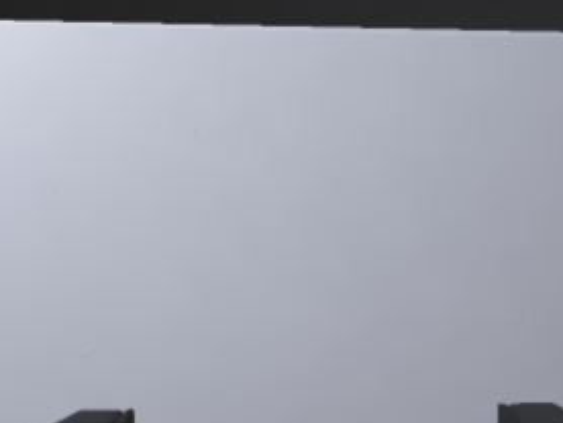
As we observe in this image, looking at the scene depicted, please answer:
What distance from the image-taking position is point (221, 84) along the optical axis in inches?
7.53

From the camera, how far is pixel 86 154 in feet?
0.700

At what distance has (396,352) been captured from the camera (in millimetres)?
149

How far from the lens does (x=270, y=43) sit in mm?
185

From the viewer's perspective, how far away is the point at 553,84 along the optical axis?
0.472 ft

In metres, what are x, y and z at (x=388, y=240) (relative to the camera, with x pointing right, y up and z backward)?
(0.024, -0.006, -0.156)

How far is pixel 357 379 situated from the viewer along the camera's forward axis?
15.2 centimetres

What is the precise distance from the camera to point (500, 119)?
14.8cm

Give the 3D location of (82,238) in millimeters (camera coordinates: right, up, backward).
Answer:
(-57, -8, -207)

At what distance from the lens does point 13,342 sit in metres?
0.213

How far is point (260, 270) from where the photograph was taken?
172 millimetres
